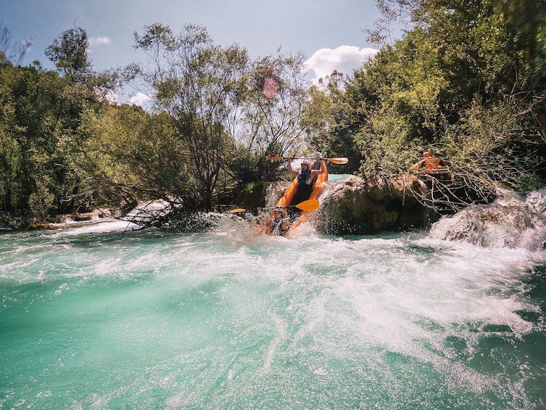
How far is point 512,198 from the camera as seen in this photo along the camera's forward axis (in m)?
6.45

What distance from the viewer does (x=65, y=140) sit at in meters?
8.84

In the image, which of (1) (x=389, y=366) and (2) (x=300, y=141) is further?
(2) (x=300, y=141)

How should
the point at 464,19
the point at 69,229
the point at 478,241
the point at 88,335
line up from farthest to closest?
1. the point at 69,229
2. the point at 464,19
3. the point at 478,241
4. the point at 88,335

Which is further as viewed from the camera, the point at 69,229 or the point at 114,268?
the point at 69,229

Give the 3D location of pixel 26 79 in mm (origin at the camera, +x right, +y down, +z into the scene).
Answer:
(-9390, -4774, 10719)

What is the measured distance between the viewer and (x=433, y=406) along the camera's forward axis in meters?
1.75

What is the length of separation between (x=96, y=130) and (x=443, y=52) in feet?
32.9

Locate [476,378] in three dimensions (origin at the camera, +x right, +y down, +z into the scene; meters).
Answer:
(1.40, 1.19, 1.97)

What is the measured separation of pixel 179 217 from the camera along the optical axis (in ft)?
28.2

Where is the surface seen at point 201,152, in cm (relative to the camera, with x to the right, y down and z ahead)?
(-225, -163, 887)

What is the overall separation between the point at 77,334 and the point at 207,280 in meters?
1.65

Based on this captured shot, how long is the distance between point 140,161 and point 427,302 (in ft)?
25.1

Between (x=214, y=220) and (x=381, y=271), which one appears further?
(x=214, y=220)

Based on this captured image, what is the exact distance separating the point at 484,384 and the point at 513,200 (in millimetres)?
6096

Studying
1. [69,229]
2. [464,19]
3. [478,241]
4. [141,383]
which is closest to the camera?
[141,383]

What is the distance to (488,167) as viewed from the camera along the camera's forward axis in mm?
6152

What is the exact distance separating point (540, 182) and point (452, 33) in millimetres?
4148

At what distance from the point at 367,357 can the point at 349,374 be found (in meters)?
0.26

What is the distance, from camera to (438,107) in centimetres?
863

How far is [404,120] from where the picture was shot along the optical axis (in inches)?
373

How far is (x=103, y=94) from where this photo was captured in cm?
1677

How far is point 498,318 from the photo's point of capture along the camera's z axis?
278cm
